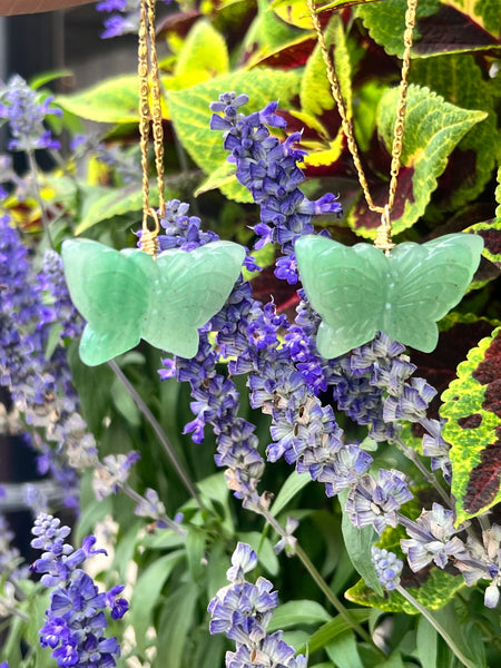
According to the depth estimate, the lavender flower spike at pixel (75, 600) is 0.27 metres from the camera.
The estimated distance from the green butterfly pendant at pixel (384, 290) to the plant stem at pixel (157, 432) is 0.11 metres.
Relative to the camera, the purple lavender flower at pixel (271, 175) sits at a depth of 0.26 metres.
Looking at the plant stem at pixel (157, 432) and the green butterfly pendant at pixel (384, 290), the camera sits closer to the green butterfly pendant.
